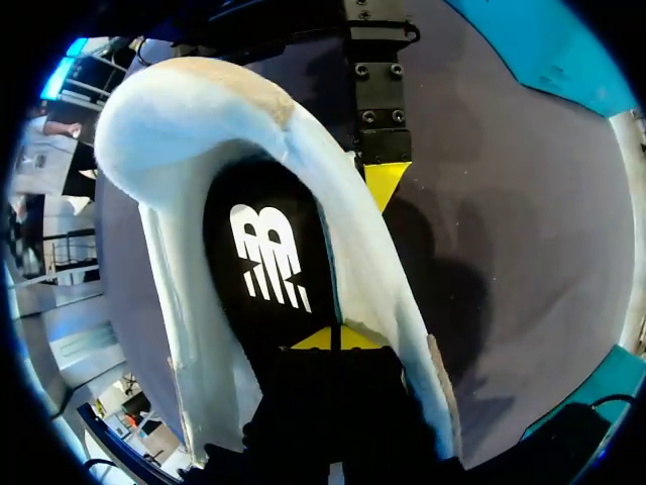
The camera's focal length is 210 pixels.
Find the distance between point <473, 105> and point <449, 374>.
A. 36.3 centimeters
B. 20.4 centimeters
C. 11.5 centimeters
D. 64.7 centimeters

B

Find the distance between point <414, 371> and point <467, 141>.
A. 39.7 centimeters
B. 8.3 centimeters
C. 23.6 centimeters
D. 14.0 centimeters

D

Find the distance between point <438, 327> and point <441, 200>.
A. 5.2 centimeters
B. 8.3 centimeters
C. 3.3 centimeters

B

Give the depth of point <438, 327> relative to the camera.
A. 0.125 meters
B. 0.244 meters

A

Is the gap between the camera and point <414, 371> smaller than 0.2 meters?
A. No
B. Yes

B

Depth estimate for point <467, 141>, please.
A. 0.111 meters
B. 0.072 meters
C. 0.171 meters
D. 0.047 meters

A

